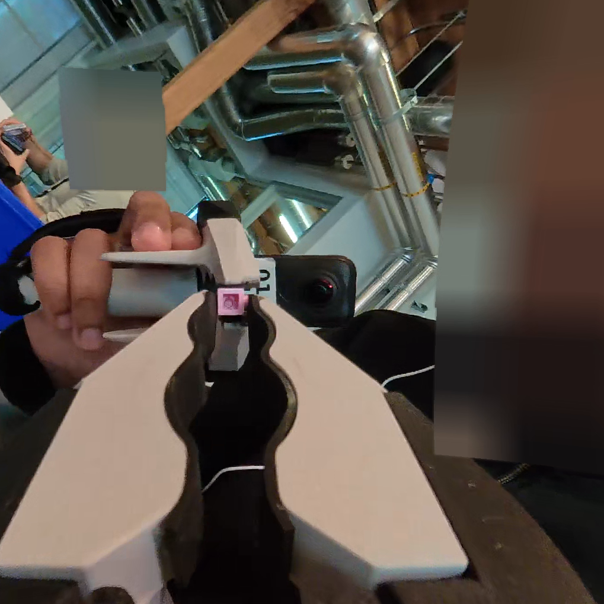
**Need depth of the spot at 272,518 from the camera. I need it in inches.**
13.0 inches

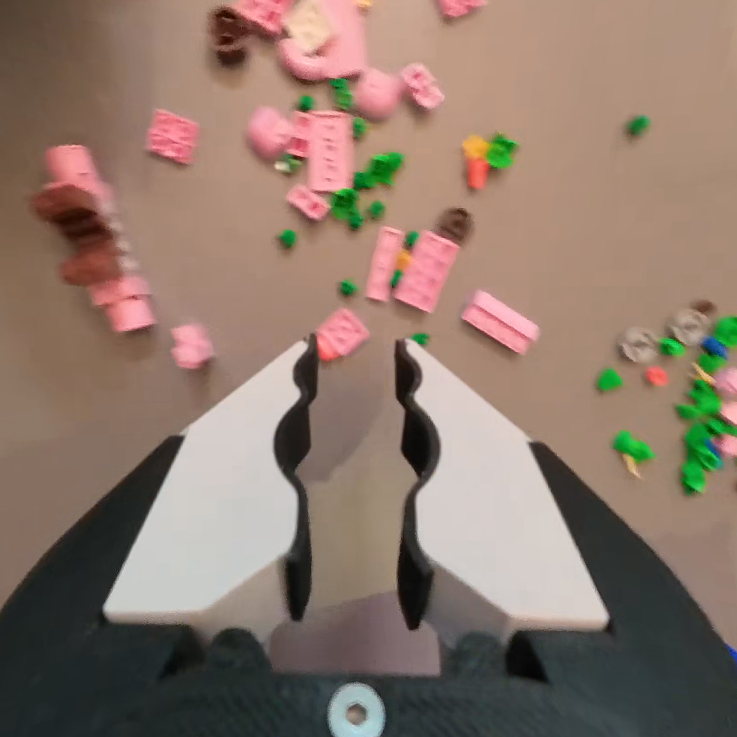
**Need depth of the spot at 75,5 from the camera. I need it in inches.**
7.6 inches

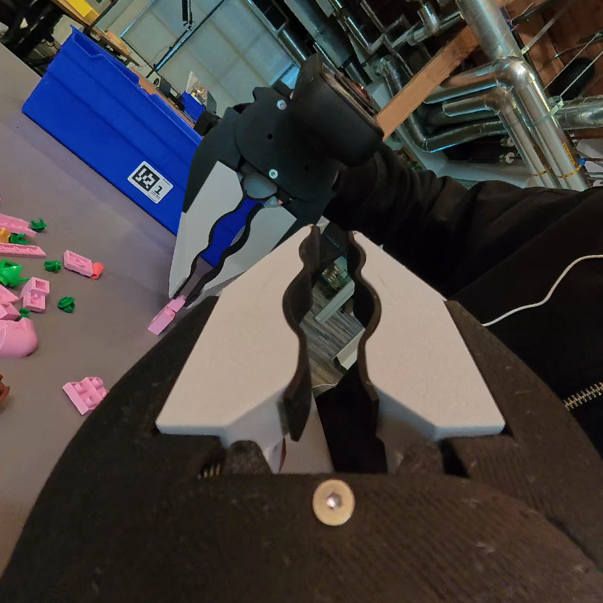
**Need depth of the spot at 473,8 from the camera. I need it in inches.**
79.6 inches

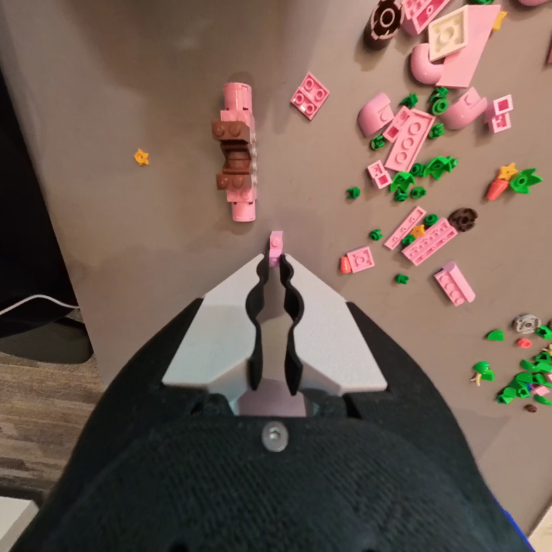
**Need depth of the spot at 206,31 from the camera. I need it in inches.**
5.1 inches

